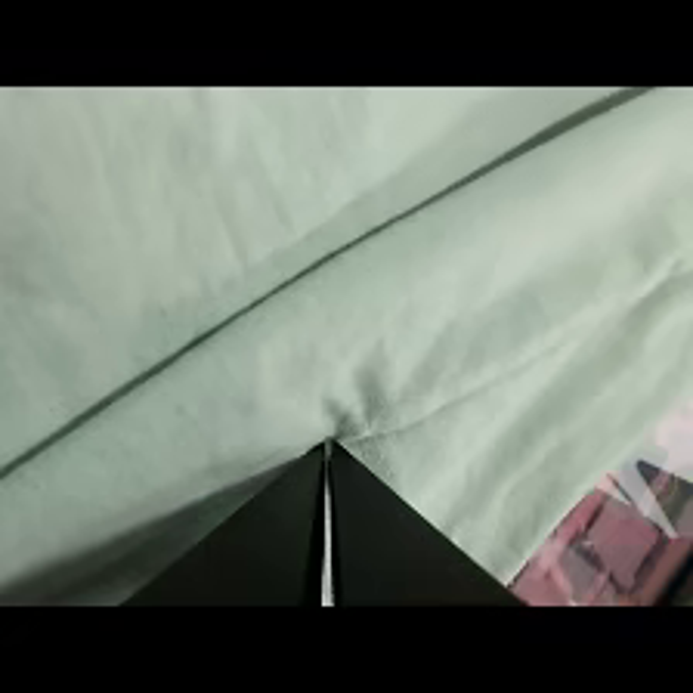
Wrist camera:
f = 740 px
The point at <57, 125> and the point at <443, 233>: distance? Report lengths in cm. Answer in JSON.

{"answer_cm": 8.5}

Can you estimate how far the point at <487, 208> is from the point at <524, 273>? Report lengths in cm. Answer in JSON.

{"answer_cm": 2.1}

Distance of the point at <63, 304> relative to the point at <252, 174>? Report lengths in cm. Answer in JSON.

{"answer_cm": 4.0}

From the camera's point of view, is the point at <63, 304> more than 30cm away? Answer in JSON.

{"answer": false}

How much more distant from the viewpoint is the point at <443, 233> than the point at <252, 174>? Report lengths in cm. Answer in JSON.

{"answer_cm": 3.0}

